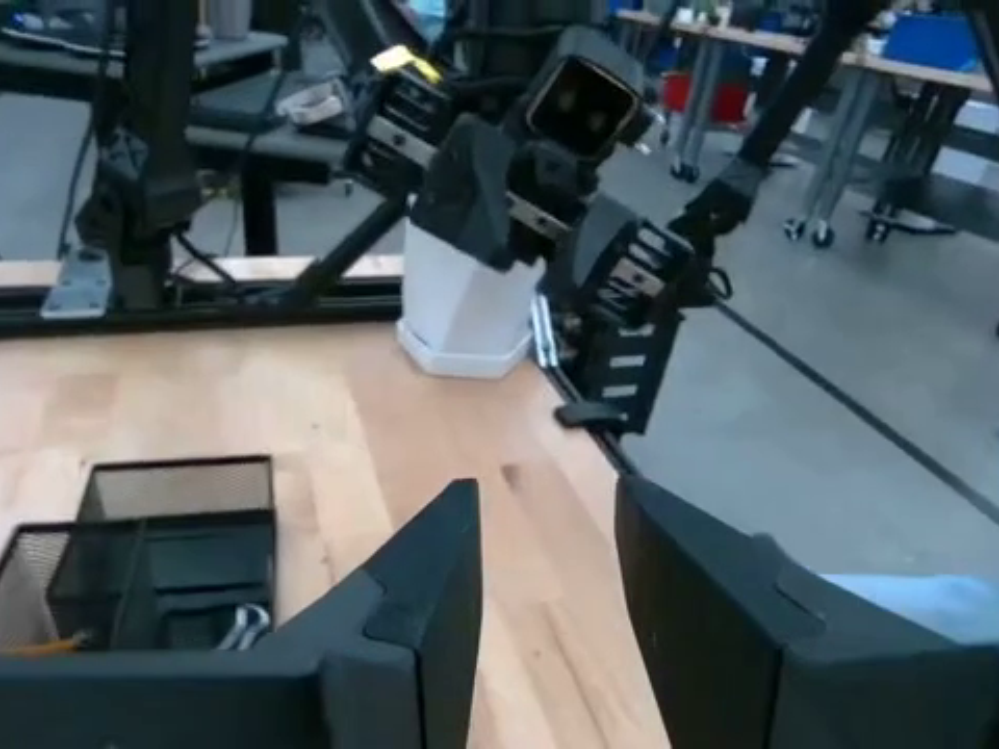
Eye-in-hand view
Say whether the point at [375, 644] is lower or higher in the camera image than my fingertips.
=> lower
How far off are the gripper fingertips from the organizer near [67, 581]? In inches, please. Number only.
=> 10.9
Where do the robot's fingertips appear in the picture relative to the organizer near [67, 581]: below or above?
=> above
